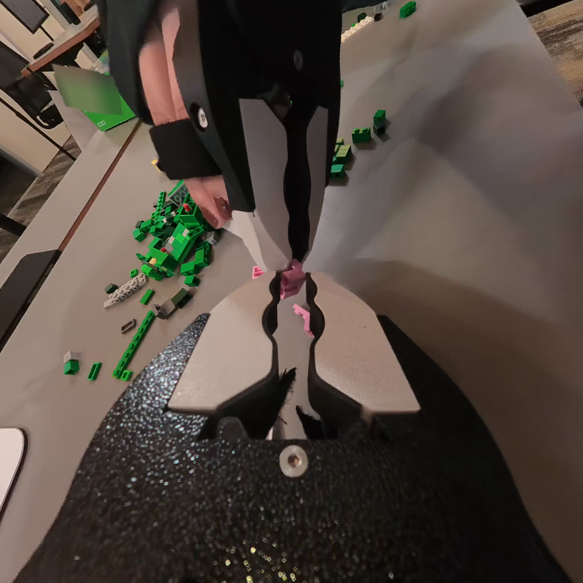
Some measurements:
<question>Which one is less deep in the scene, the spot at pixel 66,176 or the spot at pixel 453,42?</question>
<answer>The spot at pixel 453,42.</answer>
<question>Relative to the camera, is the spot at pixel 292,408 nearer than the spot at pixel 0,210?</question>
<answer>Yes.</answer>
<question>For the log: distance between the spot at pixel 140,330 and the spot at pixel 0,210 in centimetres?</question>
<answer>427.5 centimeters.</answer>
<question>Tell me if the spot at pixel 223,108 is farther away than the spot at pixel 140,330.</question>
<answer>No.</answer>
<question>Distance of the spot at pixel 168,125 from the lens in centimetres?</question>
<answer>10.1 centimeters.</answer>
